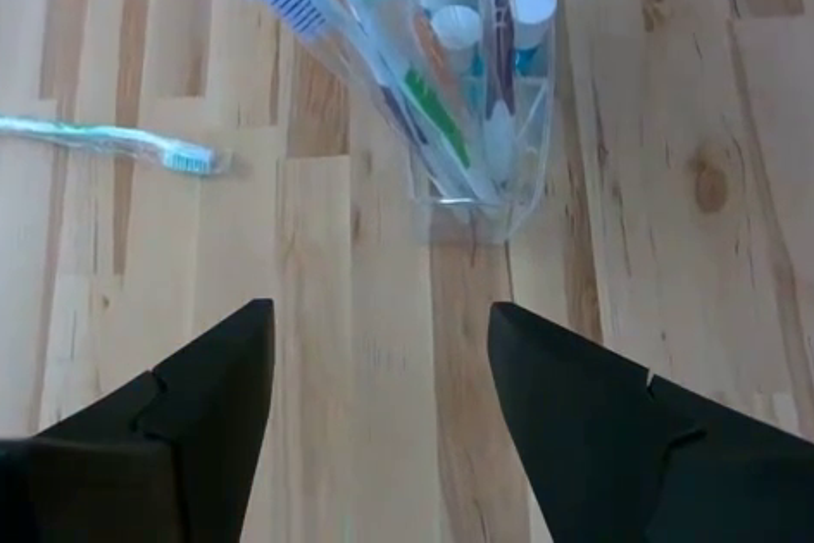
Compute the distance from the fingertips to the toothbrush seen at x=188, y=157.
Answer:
about 25.1 cm
